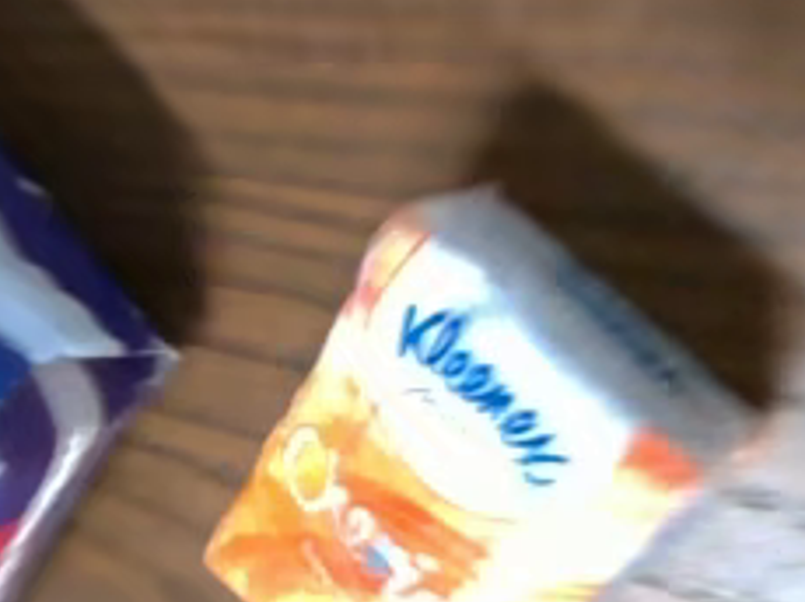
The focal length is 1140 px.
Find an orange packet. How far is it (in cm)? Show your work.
Position in the image: (502, 432)
Edge pixels: (321, 357), (587, 601)
Size in pixels = √((587 − 321)² + (601 − 357)²) = 361 px
Actual size ≈ 4.9 cm
Distance = focal length × actual size ÷ size in pixels = 1140 × 4.9 ÷ 361 = 15.5 cm
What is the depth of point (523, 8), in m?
0.153
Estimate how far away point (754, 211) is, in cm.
14.7
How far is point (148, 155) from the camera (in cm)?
19.6
